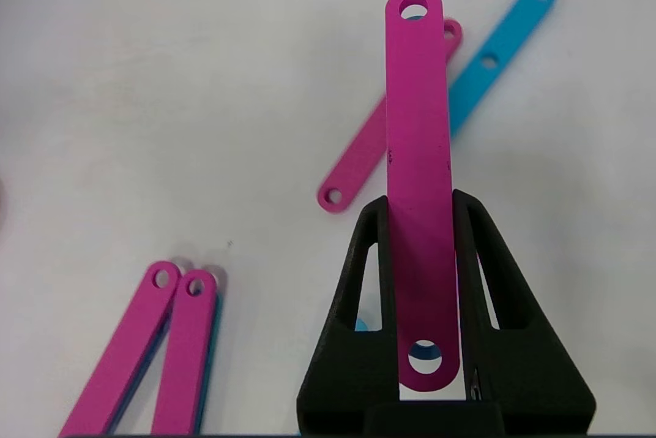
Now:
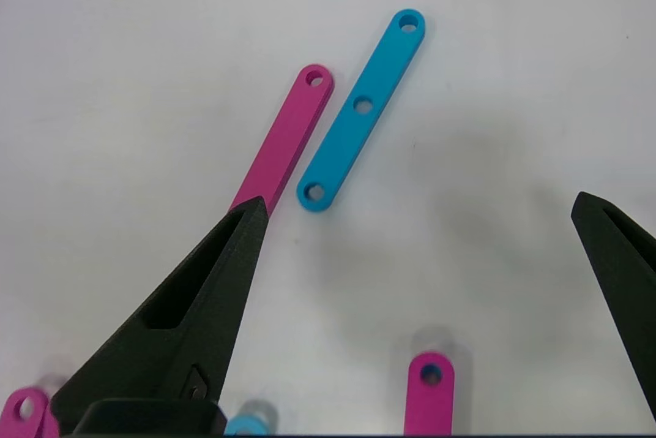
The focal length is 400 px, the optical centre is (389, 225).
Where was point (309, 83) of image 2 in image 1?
[442, 34]
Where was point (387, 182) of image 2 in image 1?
[501, 133]
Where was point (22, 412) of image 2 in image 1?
[158, 282]
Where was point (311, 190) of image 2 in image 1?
hidden
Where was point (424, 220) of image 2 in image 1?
[532, 172]
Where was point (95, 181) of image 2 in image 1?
[234, 97]
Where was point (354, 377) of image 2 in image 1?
hidden
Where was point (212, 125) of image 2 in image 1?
[345, 62]
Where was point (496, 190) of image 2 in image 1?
[604, 155]
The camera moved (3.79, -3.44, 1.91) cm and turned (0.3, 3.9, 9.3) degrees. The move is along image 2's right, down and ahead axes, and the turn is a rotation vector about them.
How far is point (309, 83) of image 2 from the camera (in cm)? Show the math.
Same point in image 1: (442, 34)
Lens distortion: small
Corrected for the turn = (442, 34) rotated by (-0.3, -3.9, -9.3) degrees = (383, 34)
Parallax in x = 383 - 309 = 74 px
Pixels from centre = 383 - 389 = -6 px
Depth = (focal length * move right - pixels from centre * move ahead) / parallax = (400 * 3.79 - (-6) * 1.91) / 74 = (1516 - (-11.46)) / 74 = 1527.46 / 74 = 20.6 cm
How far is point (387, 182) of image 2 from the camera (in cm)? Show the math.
Same point in image 1: (501, 133)
Lens distortion: small
Corrected for the turn = (501, 133) rotated by (-0.3, -3.9, -9.3) degrees = (456, 122)
Parallax in x = 456 - 387 = 69 px
Pixels from centre = 456 - 389 = 67 px
Depth = (focal length * move right - pixels from centre * move ahead) / parallax = (400 * 3.79 - 67 * 1.91) / 69 = (1516 - 127.97) / 69 = 1388.03 / 69 = 20.1 cm
